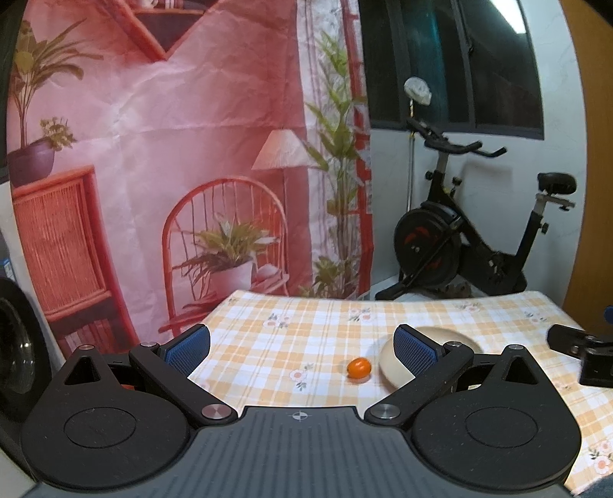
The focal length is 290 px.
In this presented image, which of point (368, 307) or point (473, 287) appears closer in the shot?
point (368, 307)

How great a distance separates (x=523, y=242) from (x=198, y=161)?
1.32 meters

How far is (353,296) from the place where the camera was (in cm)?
124.9

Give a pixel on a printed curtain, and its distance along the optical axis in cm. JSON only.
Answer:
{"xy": [172, 153], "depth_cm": 60.0}

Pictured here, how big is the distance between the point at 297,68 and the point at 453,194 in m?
1.00

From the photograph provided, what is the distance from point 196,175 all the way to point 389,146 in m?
1.35

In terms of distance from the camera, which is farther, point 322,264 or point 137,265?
point 322,264

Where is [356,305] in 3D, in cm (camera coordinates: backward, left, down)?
(-67.4, -13.5, 11.0)

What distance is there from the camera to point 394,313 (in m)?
0.62

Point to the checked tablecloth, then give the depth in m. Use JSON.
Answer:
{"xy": [307, 337], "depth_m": 0.566}

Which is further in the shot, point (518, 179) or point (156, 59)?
point (518, 179)

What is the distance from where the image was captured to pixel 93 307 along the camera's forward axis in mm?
527

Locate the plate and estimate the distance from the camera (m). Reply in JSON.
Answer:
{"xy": [391, 368], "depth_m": 0.443}

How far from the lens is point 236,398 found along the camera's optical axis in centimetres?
41.3

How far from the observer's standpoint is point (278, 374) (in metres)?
0.47

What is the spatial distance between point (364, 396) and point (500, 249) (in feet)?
4.68

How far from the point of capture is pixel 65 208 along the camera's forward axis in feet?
1.45

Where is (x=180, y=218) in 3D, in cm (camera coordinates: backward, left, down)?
(-65.4, 29.3, -10.1)

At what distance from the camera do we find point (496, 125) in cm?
126.6

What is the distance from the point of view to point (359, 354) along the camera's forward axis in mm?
503
